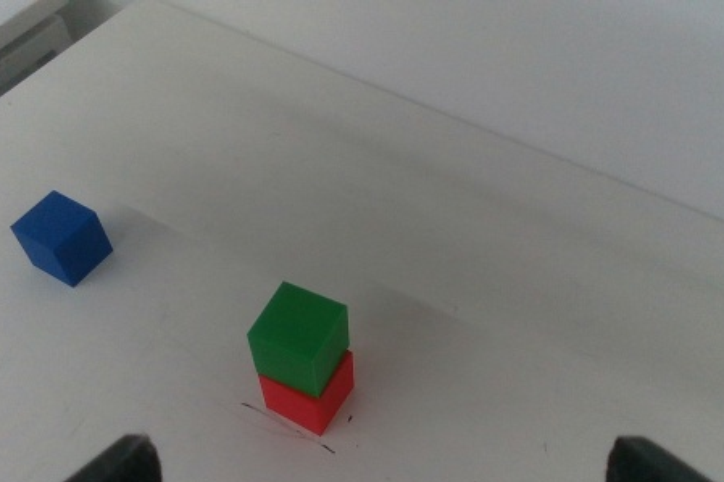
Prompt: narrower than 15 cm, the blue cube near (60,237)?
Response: Yep.

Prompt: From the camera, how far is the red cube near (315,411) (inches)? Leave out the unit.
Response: 20.2

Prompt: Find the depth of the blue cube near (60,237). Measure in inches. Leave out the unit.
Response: 23.5

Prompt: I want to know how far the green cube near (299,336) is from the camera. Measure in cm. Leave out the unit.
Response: 47.0

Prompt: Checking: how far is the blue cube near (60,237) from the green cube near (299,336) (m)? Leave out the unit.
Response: 0.249

